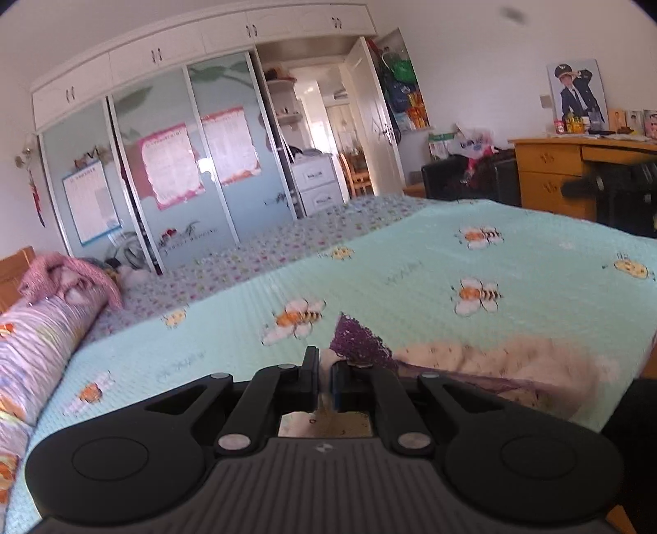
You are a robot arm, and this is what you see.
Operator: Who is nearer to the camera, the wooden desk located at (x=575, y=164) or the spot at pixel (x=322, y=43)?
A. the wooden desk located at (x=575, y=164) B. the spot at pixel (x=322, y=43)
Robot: A
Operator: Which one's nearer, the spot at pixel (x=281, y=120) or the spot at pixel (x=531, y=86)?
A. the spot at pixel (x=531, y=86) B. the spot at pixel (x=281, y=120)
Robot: A
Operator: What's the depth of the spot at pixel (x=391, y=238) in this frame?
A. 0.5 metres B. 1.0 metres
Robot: B
